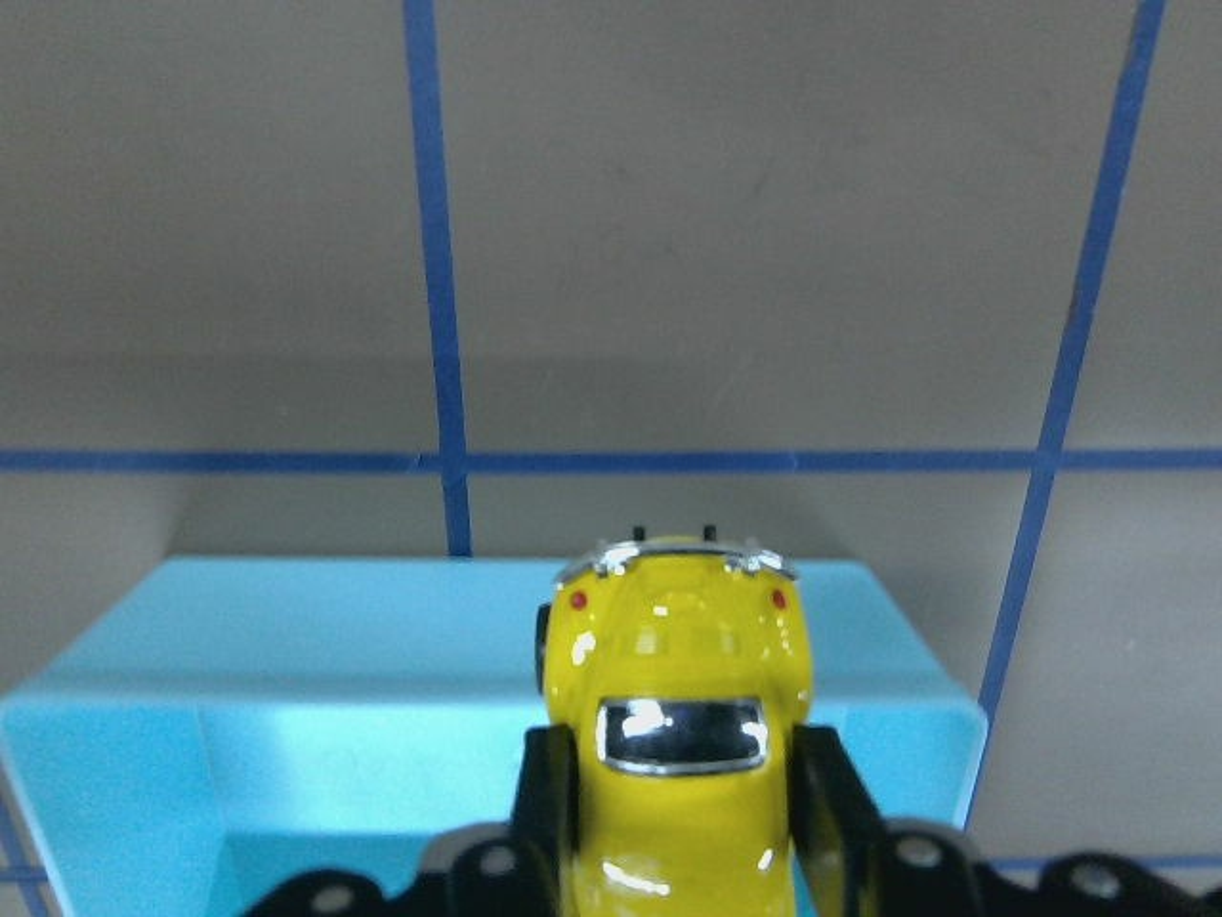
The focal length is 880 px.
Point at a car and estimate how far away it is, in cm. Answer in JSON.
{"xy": [673, 644], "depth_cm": 14.8}
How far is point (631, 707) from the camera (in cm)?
14.1
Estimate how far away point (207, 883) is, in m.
0.422
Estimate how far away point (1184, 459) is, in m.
0.359
